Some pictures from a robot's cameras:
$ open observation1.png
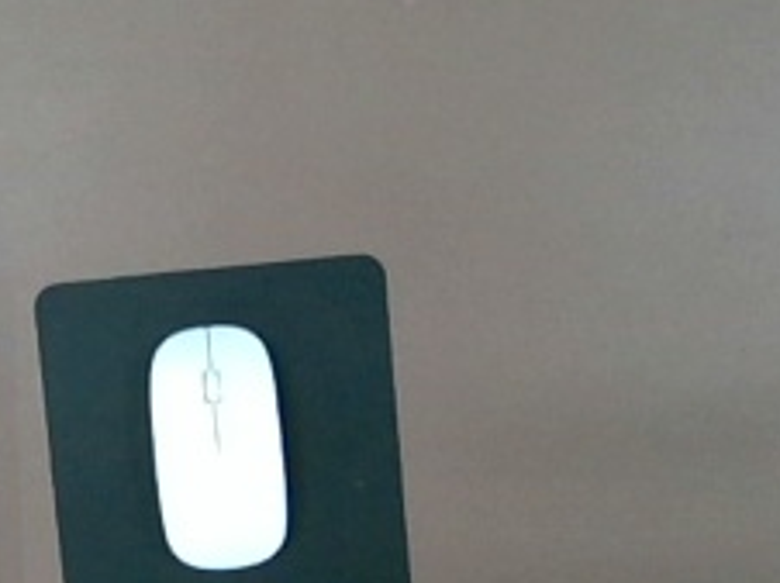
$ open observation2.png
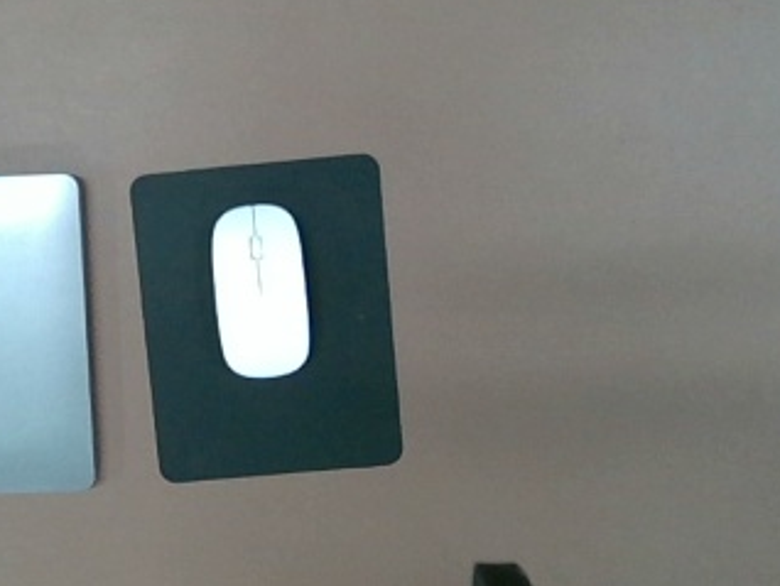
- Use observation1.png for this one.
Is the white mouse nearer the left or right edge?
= left
